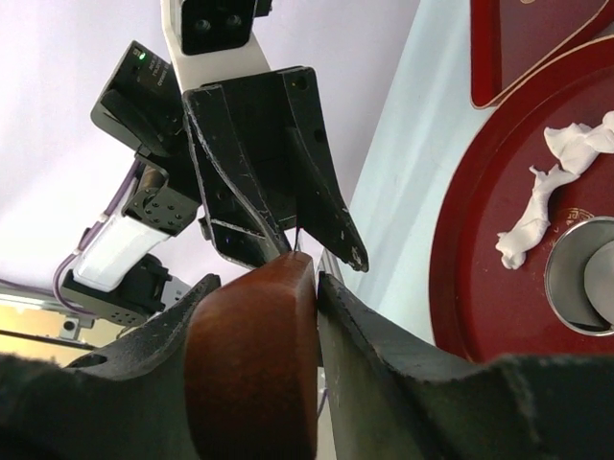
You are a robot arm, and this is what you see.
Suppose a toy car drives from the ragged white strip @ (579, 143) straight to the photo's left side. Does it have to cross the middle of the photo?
Yes

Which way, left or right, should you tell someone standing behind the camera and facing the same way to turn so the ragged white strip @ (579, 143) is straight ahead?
Right

